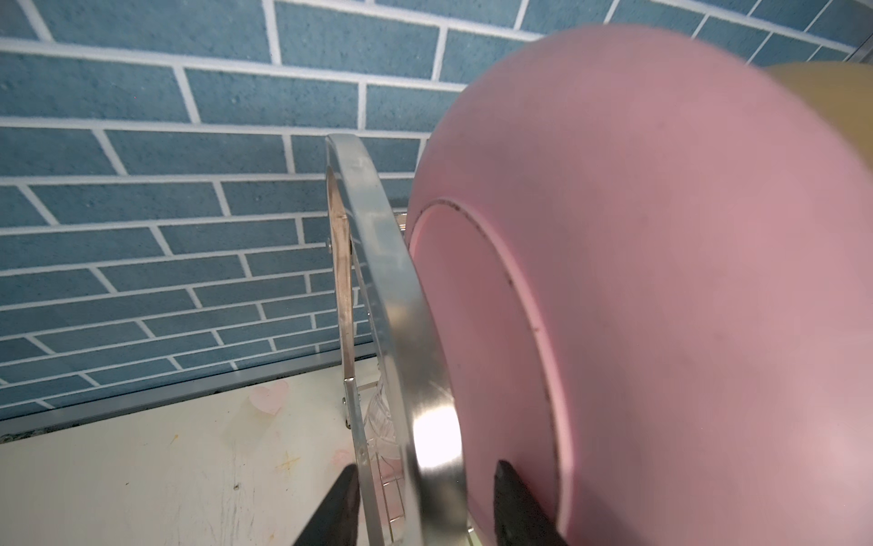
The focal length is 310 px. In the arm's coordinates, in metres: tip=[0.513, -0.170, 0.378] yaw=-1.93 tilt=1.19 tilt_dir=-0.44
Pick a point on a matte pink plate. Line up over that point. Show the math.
Matte pink plate: pixel (662, 283)
Spot straight below the gripper: (422, 476)
Gap right in the picture ~ 0.025 m
Gap up in the picture ~ 0.010 m
Picture right, in the arm's axes = (cos(yaw), sin(yaw)) = (cos(-1.93), sin(-1.93)) = (-0.352, -0.936)
Picture up, in the arm's axes = (-sin(yaw), cos(yaw)) = (0.936, -0.352)
Move = gap right * picture right + gap up * picture up = 0.025 * (-0.352, -0.936) + 0.010 * (0.936, -0.352) = (0.001, -0.027) m
Goal = tip + move = (0.513, -0.170) + (0.001, -0.027) = (0.514, -0.197) m
Distance to move = sqrt(0.001**2 + (-0.027)**2) = 0.027 m
Lined up before moving (within 0.02 m)? 0.027 >= 0.02, so no
